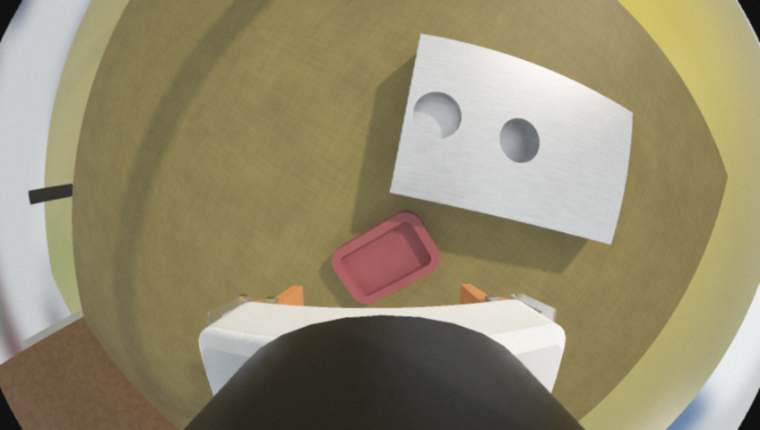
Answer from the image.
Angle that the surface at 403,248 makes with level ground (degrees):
0°
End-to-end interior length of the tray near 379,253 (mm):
75 millimetres
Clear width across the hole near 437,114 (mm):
37 millimetres
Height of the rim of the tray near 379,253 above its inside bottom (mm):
8 millimetres
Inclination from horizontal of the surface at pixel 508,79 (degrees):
0°
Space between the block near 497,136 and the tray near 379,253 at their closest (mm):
15 millimetres
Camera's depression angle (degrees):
78°
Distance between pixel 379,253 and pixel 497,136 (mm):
141 millimetres
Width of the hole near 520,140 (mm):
36 millimetres
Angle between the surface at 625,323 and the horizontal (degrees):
0°
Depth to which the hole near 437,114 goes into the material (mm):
13 millimetres
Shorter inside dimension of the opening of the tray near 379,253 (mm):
44 millimetres
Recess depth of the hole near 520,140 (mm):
25 millimetres
